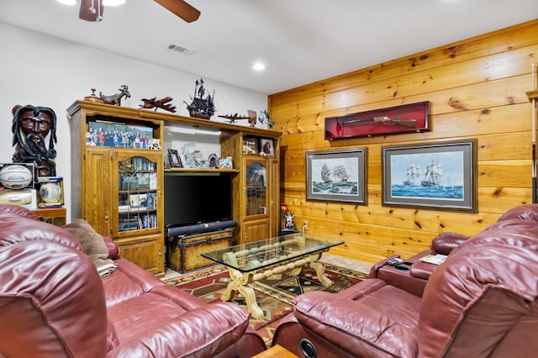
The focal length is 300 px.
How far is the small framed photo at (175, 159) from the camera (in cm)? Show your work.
Endpoints: (172, 149), (177, 168)
Real size ≈ 25.1 cm
Size in the image = √((177 − 172)² + (168 − 149)²) = 20 px
Depth = focal length × real size / size in the image = 300 × 25.1 / 20 = 376.5 cm
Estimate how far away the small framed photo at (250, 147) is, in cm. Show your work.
Endpoints: (250, 136), (250, 155)
Real size ≈ 28.0 cm
Size in the image = 155 − 136 = 19 px
Depth = focal length × real size / size in the image = 300 × 28.0 / 19 = 442.1 cm
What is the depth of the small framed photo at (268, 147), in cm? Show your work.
Endpoints: (270, 138), (270, 156)
Real size ≈ 28.1 cm
Size in the image = 156 − 138 = 18 px
Depth = focal length × real size / size in the image = 300 × 28.1 / 18 = 468.3 cm
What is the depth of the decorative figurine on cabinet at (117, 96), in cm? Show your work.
Endpoints: (100, 100), (129, 92)
Real size ≈ 32.2 cm
Size in the image = √((129 − 100)² + (100 − 92)²) = 30 px
Depth = focal length × real size / size in the image = 300 × 32.2 / 30 = 322.0 cm
